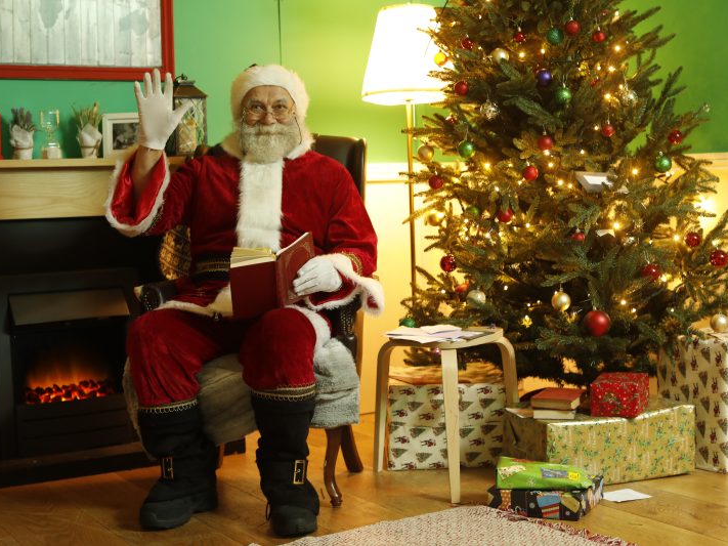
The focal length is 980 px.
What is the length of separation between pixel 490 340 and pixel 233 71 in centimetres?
155

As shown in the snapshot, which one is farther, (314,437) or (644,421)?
(314,437)

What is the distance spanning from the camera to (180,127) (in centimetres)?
330

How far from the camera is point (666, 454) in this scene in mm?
2894

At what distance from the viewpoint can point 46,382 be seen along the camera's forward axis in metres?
3.26

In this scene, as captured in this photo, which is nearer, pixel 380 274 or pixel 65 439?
pixel 65 439

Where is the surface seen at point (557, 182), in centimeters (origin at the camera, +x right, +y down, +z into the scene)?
(60, -28, 307)

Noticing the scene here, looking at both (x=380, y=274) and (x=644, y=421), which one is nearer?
(x=644, y=421)

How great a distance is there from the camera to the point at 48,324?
316 cm

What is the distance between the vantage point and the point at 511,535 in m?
2.33

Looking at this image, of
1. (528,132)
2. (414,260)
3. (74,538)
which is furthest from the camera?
(414,260)

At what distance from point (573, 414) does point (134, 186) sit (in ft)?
4.62

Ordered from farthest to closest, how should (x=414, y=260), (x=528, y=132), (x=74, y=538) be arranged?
(x=414, y=260) > (x=528, y=132) > (x=74, y=538)

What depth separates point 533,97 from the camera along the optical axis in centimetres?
306

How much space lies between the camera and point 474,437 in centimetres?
305

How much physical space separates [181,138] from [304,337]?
1.11 metres

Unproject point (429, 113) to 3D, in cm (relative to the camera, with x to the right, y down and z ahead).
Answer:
(29, -71, 434)

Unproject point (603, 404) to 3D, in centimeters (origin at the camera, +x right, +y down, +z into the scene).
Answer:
(69, 38, 284)

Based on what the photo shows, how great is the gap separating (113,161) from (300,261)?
3.15 feet

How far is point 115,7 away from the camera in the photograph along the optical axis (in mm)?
3468

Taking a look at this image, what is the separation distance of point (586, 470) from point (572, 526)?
1.17ft

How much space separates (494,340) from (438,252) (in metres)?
1.44

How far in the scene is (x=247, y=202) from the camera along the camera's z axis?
2856 millimetres
